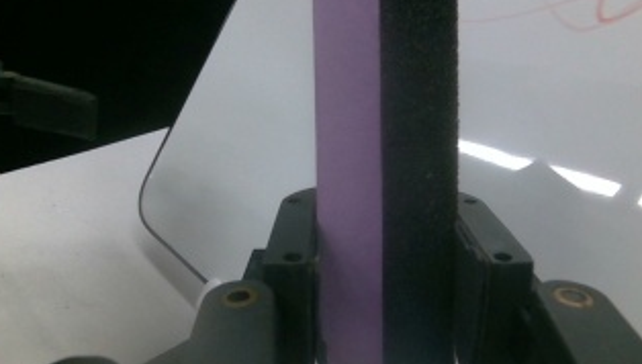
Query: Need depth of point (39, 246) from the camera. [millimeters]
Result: ~351mm
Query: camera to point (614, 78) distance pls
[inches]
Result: ~6.7in
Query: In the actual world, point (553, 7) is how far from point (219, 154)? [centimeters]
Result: ~20.8cm
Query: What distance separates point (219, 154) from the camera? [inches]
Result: ~11.8in
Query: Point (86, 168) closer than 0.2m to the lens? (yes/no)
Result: No
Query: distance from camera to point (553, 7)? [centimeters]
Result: ~19.5cm
